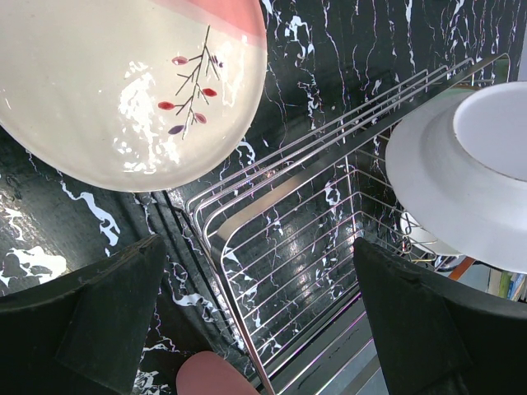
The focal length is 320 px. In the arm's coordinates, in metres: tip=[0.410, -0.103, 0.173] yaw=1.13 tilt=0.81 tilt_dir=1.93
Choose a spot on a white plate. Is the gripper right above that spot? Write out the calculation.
White plate: pixel (90, 69)
Where the gripper would land: (155, 177)
Error right in the image ≈ -0.036 m
Error up in the image ≈ 0.081 m
Image right, in the arm's axes = (cos(yaw), sin(yaw)) = (cos(1.13), sin(1.13)) = (0.427, 0.904)
Image up, in the arm's axes = (-sin(yaw), cos(yaw)) = (-0.904, 0.427)
Move = error right · image right + error up · image up = -0.036 · (0.427, 0.904) + 0.081 · (-0.904, 0.427) = (-0.089, 0.002) m
Goal = tip + move = (0.410, -0.103) + (-0.089, 0.002) = (0.321, -0.101) m
Distance to move = √((-0.089)² + 0.002²) = 0.089 m
Lined up (within 0.02 m)? 0.089 ≥ 0.02, so no
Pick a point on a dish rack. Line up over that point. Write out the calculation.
Dish rack: pixel (275, 228)
Where the gripper would land: (155, 177)
Error right in the image ≈ 0.139 m
Error up in the image ≈ -0.084 m
Image right, in the arm's axes = (cos(yaw), sin(yaw)) = (cos(1.13), sin(1.13)) = (0.427, 0.904)
Image up, in the arm's axes = (-sin(yaw), cos(yaw)) = (-0.904, 0.427)
Move = error right · image right + error up · image up = 0.139 · (0.427, 0.904) + (-0.084) · (-0.904, 0.427) = (0.135, 0.090) m
Goal = tip + move = (0.410, -0.103) + (0.135, 0.090) = (0.545, -0.013) m
Distance to move = √(0.135² + 0.090²) = 0.162 m
Lined up before moving (within 0.02 m)? 0.162 ≥ 0.02, so no
